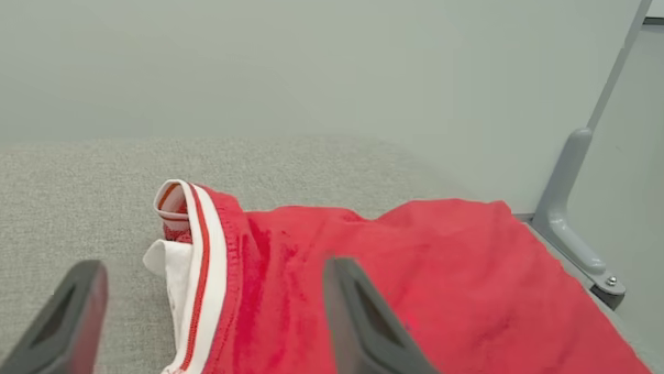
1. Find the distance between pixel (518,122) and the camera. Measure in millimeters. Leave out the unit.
944
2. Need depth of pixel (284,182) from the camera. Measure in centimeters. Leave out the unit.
39.8
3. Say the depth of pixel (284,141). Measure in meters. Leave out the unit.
0.476
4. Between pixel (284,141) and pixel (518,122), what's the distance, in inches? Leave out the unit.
22.4
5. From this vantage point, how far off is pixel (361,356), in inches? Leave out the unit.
3.3
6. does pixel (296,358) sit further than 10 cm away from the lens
yep
